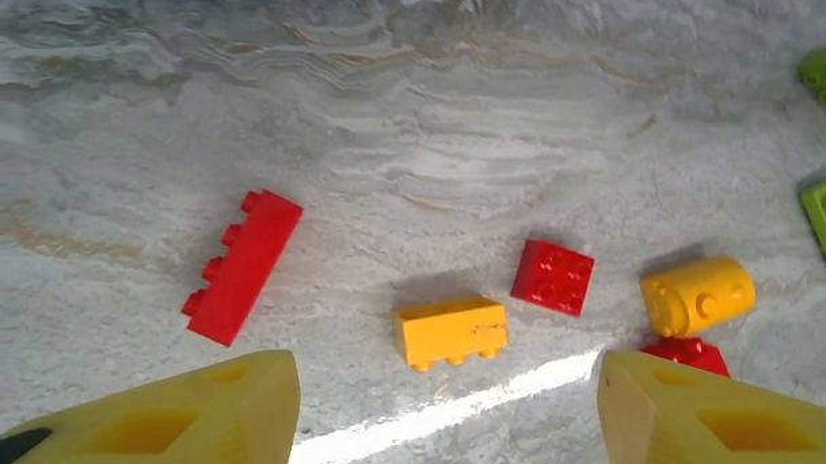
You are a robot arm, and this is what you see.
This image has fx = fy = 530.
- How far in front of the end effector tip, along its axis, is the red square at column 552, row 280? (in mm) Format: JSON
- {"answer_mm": 149}
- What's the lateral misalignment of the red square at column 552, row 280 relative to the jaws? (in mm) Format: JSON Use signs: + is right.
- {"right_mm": 53}
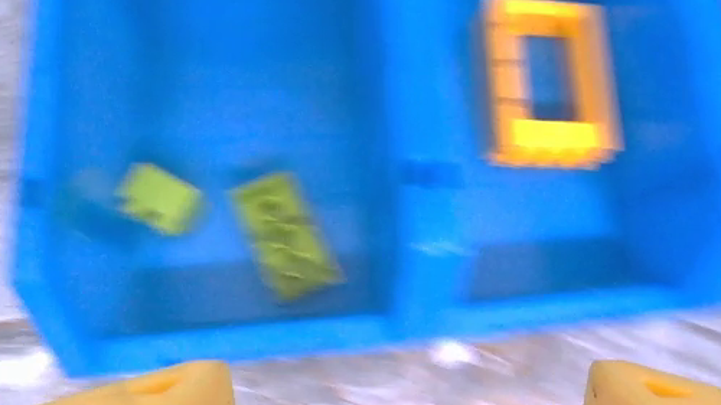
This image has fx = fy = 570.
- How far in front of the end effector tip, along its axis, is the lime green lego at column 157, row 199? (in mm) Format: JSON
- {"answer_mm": 177}
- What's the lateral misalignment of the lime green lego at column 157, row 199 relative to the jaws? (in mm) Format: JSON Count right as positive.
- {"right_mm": -123}
